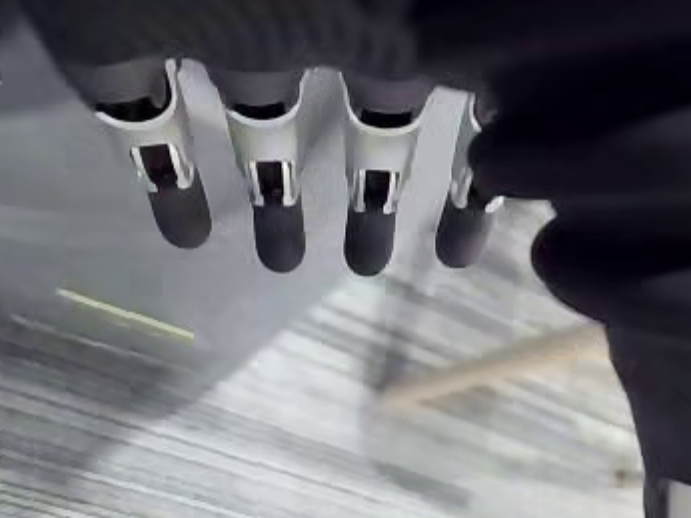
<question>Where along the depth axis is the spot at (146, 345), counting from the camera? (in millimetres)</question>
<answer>Approximately 551 millimetres</answer>
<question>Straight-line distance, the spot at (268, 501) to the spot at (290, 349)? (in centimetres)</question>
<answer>Approximately 14.4 centimetres</answer>
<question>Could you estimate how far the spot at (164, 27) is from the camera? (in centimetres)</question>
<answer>Approximately 8.5 centimetres</answer>
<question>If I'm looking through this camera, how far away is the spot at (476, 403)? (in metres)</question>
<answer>Approximately 0.632 metres</answer>
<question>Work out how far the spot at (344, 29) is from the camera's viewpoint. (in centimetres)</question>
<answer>Approximately 7.7 centimetres</answer>
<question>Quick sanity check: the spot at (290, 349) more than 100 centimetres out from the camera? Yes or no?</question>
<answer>No</answer>
